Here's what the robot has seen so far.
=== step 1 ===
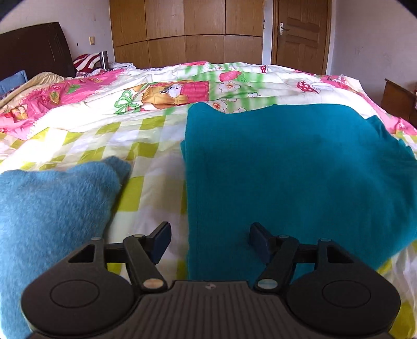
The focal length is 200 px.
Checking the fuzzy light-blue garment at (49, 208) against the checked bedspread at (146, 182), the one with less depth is the fuzzy light-blue garment.
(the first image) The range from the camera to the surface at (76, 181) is 6.6 inches.
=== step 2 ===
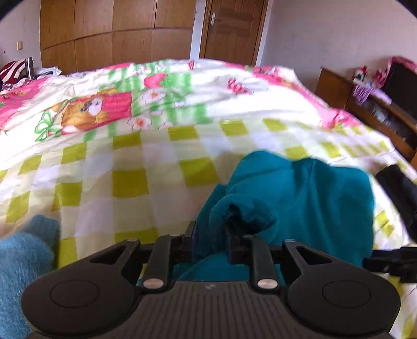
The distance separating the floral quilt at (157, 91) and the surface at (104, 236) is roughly 15.1 inches.
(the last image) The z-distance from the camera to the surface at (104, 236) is 7.7 inches.
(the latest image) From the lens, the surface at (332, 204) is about 7.9 inches away.
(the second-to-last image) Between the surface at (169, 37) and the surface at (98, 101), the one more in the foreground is the surface at (98, 101).
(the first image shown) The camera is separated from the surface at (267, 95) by 18.3 inches.
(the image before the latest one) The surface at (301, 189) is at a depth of 7.4 inches.
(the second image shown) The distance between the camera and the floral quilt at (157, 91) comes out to 17.5 inches.
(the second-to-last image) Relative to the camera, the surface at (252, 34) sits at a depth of 61.2 inches.
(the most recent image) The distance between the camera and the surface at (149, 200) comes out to 9.9 inches.
